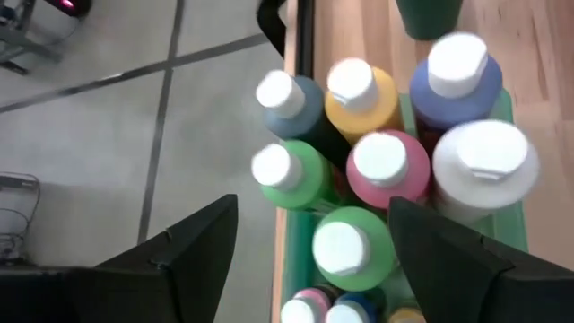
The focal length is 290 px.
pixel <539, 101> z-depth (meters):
0.26
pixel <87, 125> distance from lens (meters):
2.13
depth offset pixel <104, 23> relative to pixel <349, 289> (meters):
2.22
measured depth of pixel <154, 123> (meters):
1.80
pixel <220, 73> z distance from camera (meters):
1.65
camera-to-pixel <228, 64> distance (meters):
1.64
